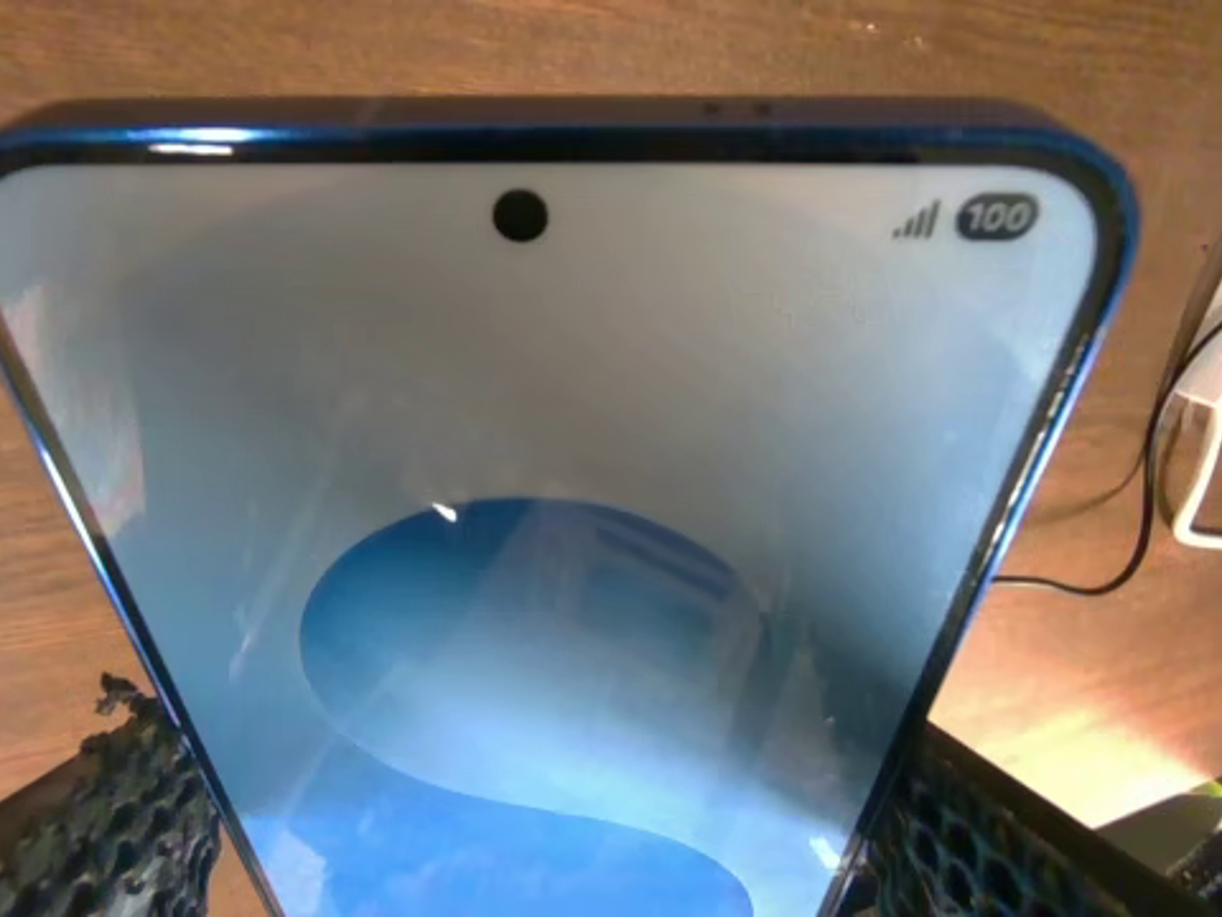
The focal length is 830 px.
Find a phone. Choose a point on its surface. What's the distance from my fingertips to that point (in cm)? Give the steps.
Where the fingertips would meet: at (548, 752), depth ≈ 9.5 cm
Phone: at (546, 396), depth ≈ 6.3 cm
Forward = object depth - fingertip depth = 6.3 - 9.5 = -3.2 cm
Right of the fingertips ≈ 0.0 cm
Down from the fingertips ≈ -3.9 cm
Distance = sqrt(forward^2 + right^2 + down^2) = sqrt((-3.2)^2 + 0.0^2 + (-3.9)^2) = 5.0 cm
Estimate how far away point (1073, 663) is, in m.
0.525
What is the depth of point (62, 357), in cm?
6.1
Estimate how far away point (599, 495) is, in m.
0.068
